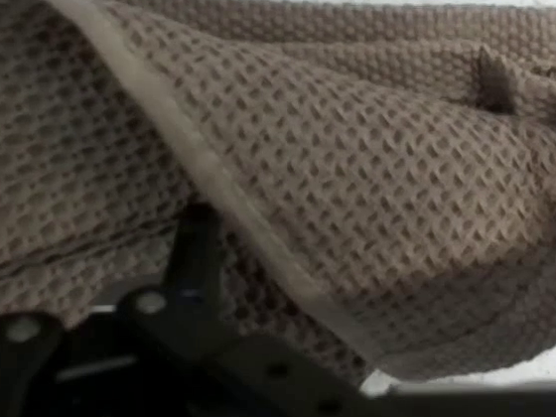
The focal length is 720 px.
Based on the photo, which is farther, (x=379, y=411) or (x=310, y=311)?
(x=310, y=311)

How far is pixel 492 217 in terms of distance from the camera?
0.166m

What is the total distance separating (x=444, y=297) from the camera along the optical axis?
0.169 meters

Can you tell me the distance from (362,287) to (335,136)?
3.4cm

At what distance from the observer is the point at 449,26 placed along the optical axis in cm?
18.4

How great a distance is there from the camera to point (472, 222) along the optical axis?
0.539 ft

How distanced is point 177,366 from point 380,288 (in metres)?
0.074

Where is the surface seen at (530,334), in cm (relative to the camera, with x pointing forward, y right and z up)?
(17.8, 6.1, -3.0)

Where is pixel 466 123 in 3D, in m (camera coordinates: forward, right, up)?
(0.167, 0.044, 0.020)

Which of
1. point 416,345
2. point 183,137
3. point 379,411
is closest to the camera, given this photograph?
point 379,411

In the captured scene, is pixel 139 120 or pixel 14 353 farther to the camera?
pixel 139 120

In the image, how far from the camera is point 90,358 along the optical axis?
109 mm

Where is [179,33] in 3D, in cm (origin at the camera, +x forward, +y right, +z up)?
(15.5, -2.2, 3.8)

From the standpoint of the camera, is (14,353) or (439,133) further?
(439,133)

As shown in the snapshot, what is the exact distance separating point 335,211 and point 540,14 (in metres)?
0.082

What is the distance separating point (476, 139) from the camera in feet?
0.545

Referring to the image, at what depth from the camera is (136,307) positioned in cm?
11.2

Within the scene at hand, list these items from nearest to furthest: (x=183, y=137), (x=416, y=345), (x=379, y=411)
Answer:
(x=379, y=411) < (x=183, y=137) < (x=416, y=345)

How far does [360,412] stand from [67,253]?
115 millimetres

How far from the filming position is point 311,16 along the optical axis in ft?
0.589

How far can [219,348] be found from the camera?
100mm

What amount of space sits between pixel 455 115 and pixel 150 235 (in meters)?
0.081

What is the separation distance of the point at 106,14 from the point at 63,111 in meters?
0.031
